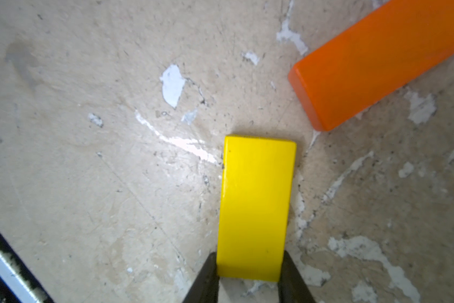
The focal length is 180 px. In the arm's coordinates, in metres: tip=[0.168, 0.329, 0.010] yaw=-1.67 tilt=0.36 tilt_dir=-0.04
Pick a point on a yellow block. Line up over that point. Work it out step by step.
Yellow block: pixel (257, 204)
Spot straight below the gripper: (247, 262)
Offset right in the image: about 0.005 m
Offset up in the image: about 0.033 m
Image right, in the arm's axes = (cos(yaw), sin(yaw)) = (cos(-1.67), sin(-1.67)) = (-0.099, -0.995)
Image up, in the arm's axes = (-sin(yaw), cos(yaw)) = (0.995, -0.099)
Move = offset right * image right + offset up * image up = 0.005 * (-0.099, -0.995) + 0.033 * (0.995, -0.099) = (0.032, -0.008) m
Target = tip + move = (0.168, 0.329) + (0.032, -0.008) = (0.200, 0.321) m
Distance to move = sqrt(0.032^2 + (-0.008)^2) = 0.033 m
Lined up before moving (within 0.02 m)? 0.033 >= 0.02, so no
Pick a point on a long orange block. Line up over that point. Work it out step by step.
Long orange block: pixel (381, 58)
Spot straight below the gripper: (247, 262)
Offset right in the image: about 0.051 m
Offset up in the image: about 0.089 m
Image right, in the arm's axes = (cos(yaw), sin(yaw)) = (cos(-1.67), sin(-1.67)) = (-0.099, -0.995)
Image up, in the arm's axes = (-sin(yaw), cos(yaw)) = (0.995, -0.099)
Move = offset right * image right + offset up * image up = 0.051 * (-0.099, -0.995) + 0.089 * (0.995, -0.099) = (0.084, -0.060) m
Target = tip + move = (0.168, 0.329) + (0.084, -0.060) = (0.252, 0.269) m
Distance to move = sqrt(0.084^2 + (-0.060)^2) = 0.103 m
Lined up before moving (within 0.02 m)? 0.103 >= 0.02, so no
